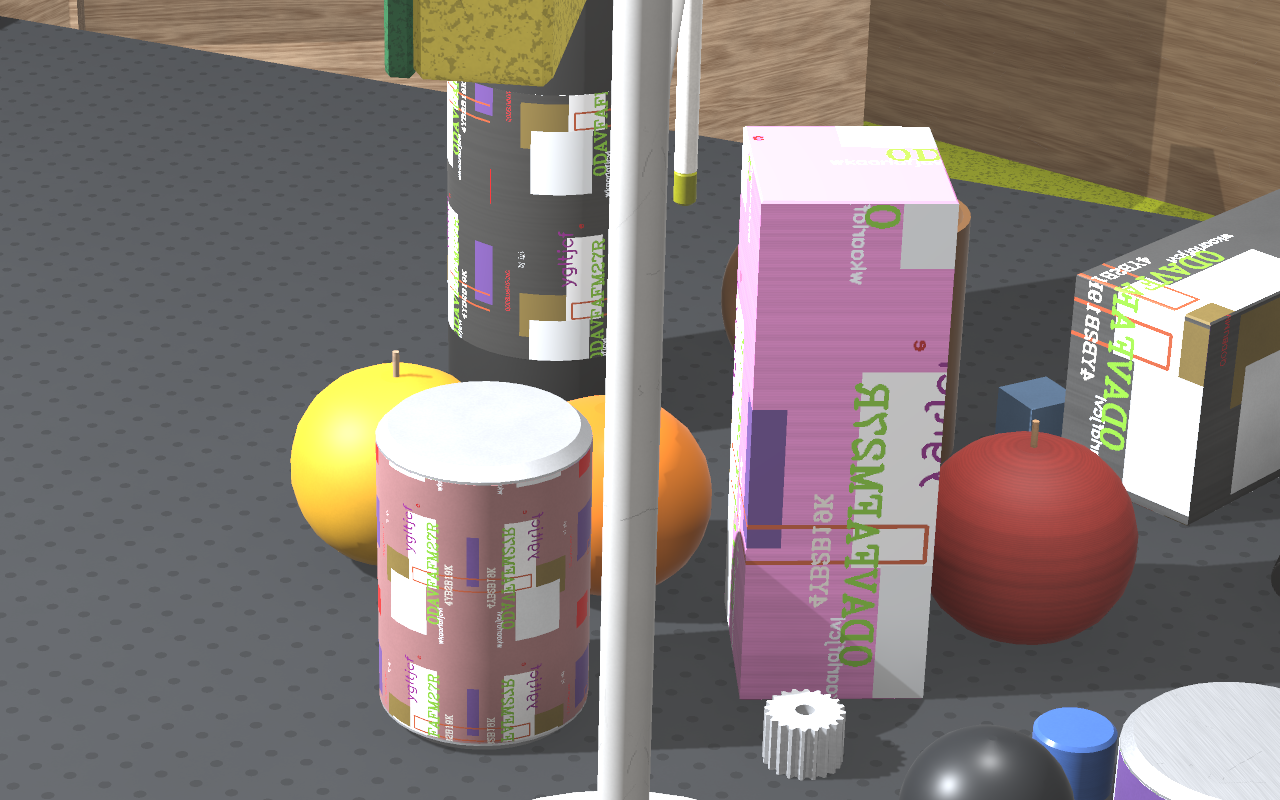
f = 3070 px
[request] Tell me how far into the scene the surface at (671, 114) sits, measured from the camera. In cm, please.
[reply] About 298.0 centimeters.
[request] From the viewpoint of this shot, is the cylinder at (1080, 748) under 200 centimeters away? (Y/N)
[reply] Y.
[request] At what distance from the camera does the box at (837, 408) appear (cm)?
[reply] About 104.6 centimeters.
[request] please estimate depth for the gear at (803, 734)
In cm, please.
[reply] About 104.1 centimeters.
[request] Along the viewing direction, how far away is the can at (484, 563) (cm)?
[reply] About 102.5 centimeters.
[request] Would you say the surface at (654, 682) lies more than 200 centimeters from where the camera is? (Y/N)
[reply] N.
